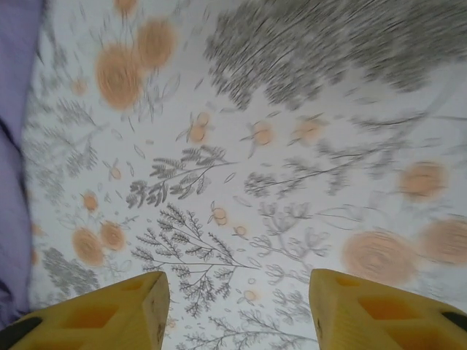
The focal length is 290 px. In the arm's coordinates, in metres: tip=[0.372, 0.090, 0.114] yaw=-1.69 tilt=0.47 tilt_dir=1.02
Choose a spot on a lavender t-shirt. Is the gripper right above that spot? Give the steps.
Lavender t-shirt: at (11, 146)
Spot straight below the gripper: (302, 195)
Offset right in the image: about -0.287 m
Offset up in the image: about 0.019 m
Image right, in the arm's axes = (cos(yaw), sin(yaw)) = (cos(-1.69), sin(-1.69)) = (-0.119, -0.993)
Image up, in the arm's axes = (-sin(yaw), cos(yaw)) = (0.993, -0.119)
Move = offset right * image right + offset up * image up = -0.287 * (-0.119, -0.993) + 0.019 * (0.993, -0.119) = (0.053, 0.283) m
Target = tip + move = (0.372, 0.090) + (0.053, 0.283) = (0.425, 0.373) m
Distance to move = sqrt(0.053^2 + 0.283^2) = 0.288 m
Lined up (within 0.02 m)? 0.288 >= 0.02, so no
